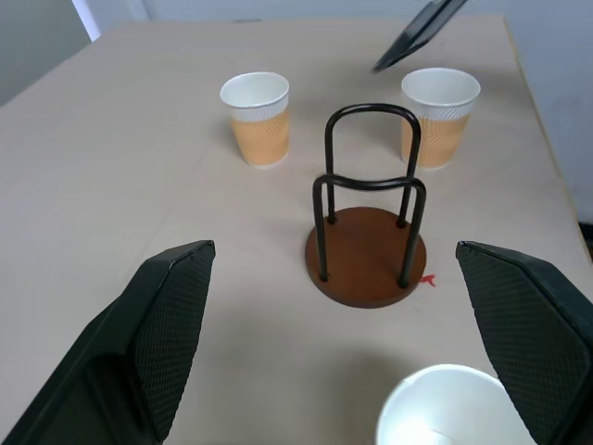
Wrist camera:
The maximum extent of the cup at (256,96) is roughly 105 millimetres.
The cup at (256,96) is roughly 63 millimetres across.
In camera coordinates, the cup at (256,96) has a depth of 417 millimetres.
